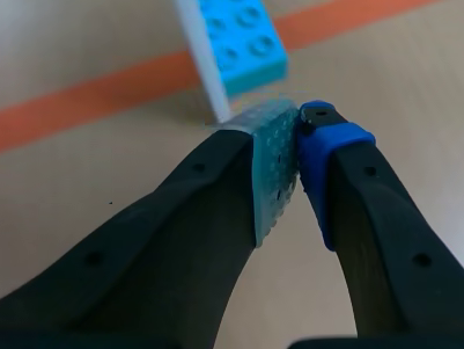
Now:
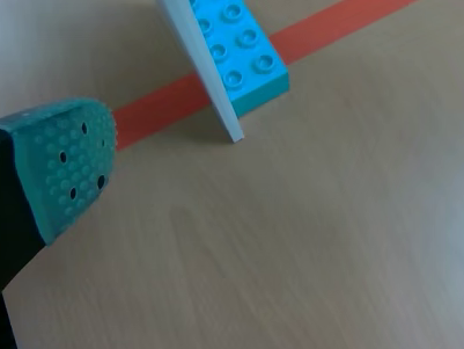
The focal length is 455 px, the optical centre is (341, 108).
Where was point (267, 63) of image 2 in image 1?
[266, 45]
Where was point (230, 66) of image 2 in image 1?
[226, 43]
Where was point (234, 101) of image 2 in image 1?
[226, 81]
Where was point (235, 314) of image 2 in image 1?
hidden
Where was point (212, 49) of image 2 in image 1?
[208, 23]
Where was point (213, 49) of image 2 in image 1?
[210, 23]
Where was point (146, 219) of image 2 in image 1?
[116, 194]
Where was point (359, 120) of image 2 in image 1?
[356, 118]
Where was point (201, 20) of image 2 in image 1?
out of view
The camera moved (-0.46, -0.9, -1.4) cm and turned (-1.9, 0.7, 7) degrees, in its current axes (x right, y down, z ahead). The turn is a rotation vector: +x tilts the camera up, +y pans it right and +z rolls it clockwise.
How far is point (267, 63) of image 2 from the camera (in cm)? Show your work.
Match in image 1: (266, 45)
Lens distortion: small
Without the rotation = (266, 45) rotated by (1.9, -0.7, -7) degrees = (252, 39)
Parallax in y = 39 − 63 = -24 px
Pixels from centre = 39 − 108 = -69 px
Depth = (focal length × move down − pixels from centre × move ahead) ÷ parallax = (455 × (-0.9) − (-69) × (-1.4)) ÷ (-24) = (-409.5 − 96.6) ÷ (-24) = -506.1 ÷ (-24) = 21.1 cm
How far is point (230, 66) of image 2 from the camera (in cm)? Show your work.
Match in image 1: (226, 43)
Lens distortion: small
Without the rotation = (226, 43) rotated by (1.9, -0.7, -7) degrees = (211, 42)
Parallax in y = 42 − 66 = -24 px
Pixels from centre = 42 − 108 = -66 px
Depth = (focal length × move down − pixels from centre × move ahead) ÷ parallax = (455 × (-0.9) − (-66) × (-1.4)) ÷ (-24) = (-409.5 − 92.4) ÷ (-24) = -501.9 ÷ (-24) = 20.9 cm
